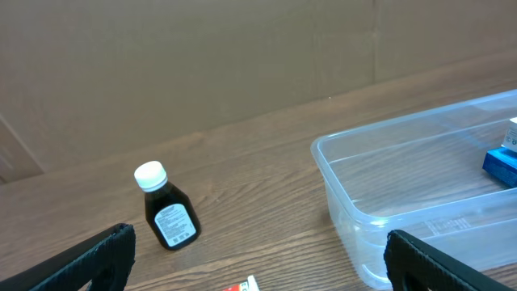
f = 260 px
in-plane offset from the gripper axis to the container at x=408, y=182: right 190mm, then down 115mm
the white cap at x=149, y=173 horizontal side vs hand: left
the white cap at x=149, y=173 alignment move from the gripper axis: left 116mm, then down 75mm
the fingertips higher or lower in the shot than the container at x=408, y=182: lower
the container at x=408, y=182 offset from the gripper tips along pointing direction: 208mm
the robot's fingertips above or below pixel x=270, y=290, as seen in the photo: above
